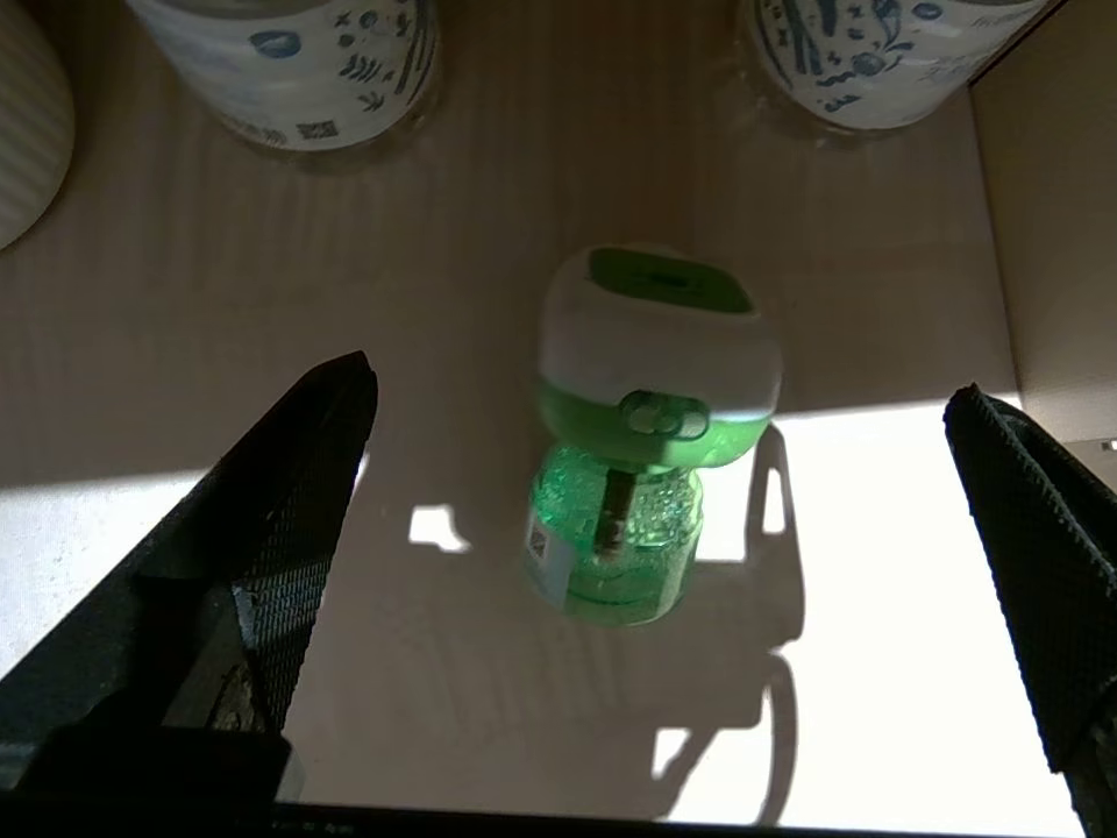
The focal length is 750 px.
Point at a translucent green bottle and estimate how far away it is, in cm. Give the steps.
Pixel: (617, 519)
Edges: (529, 523), (693, 555)
Size in pixels = √((693 - 529)² + (555 - 523)²) = 167 px
True size ≈ 4.1 cm
Distance from the camera = focal length · true size / size in pixels = 750 · 4.1 / 167 = 18.4 cm
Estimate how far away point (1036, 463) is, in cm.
9.7
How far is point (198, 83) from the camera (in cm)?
17.3
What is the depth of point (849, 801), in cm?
23.2
